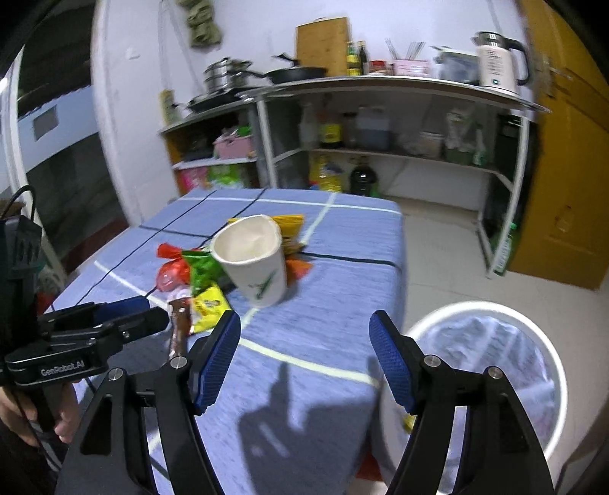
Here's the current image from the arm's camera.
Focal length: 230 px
The range from the camera to the point at (x=141, y=216) is 45 inches.
Measured from the camera, the closer of the point at (x=161, y=294) and the point at (x=127, y=165) is the point at (x=161, y=294).
From the viewpoint of this photo, the point at (x=110, y=258) is 15 inches away.
Between the point at (x=277, y=280) and the point at (x=346, y=187), the one that lies farther from the camera is the point at (x=346, y=187).
